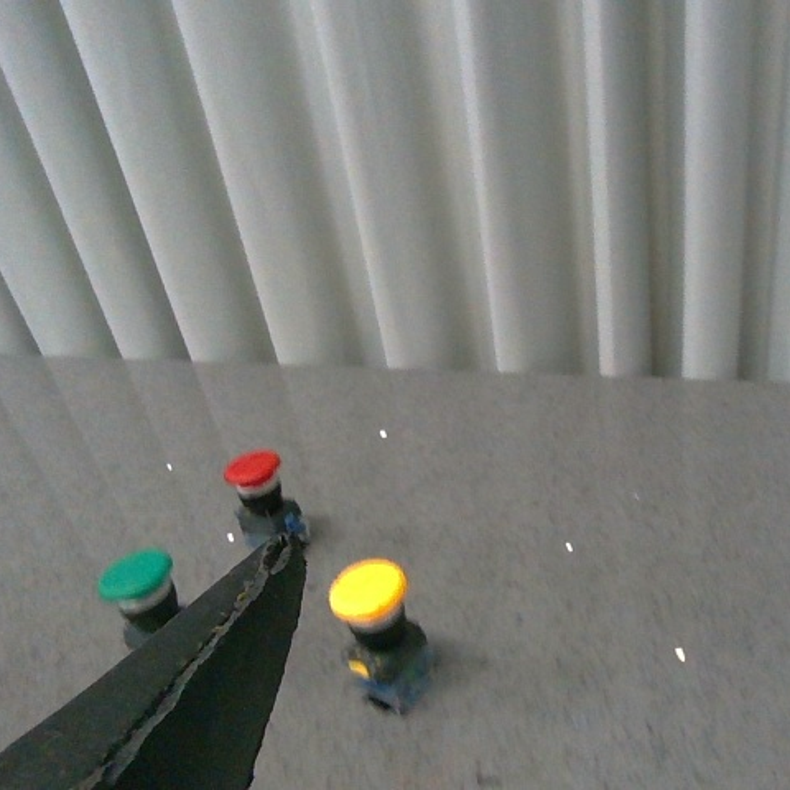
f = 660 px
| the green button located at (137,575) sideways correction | left 189 mm |
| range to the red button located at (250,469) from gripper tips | 360 mm |
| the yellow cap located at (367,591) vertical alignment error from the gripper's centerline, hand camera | down 151 mm |
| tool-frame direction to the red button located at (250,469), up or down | down |
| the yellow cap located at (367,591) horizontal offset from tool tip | left 65 mm |
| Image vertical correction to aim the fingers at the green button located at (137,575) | down |
